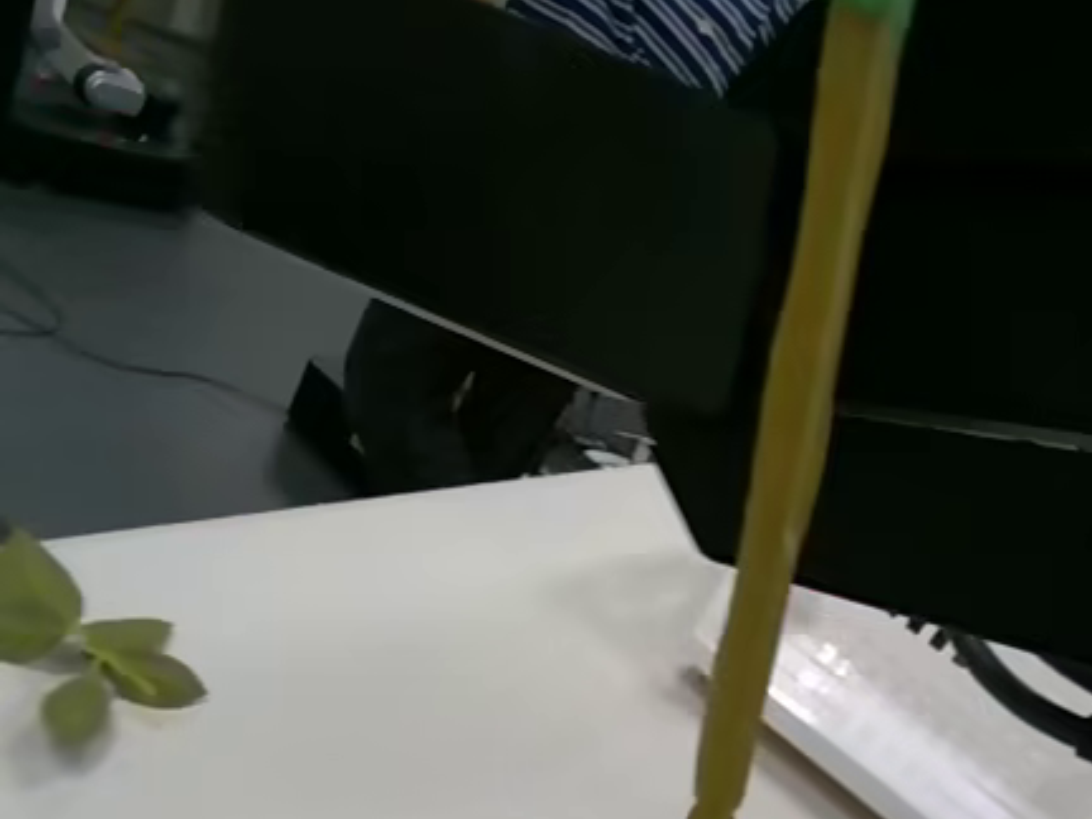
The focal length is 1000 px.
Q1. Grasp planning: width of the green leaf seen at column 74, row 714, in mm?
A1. 31 mm

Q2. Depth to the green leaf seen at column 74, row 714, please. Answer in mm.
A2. 425 mm

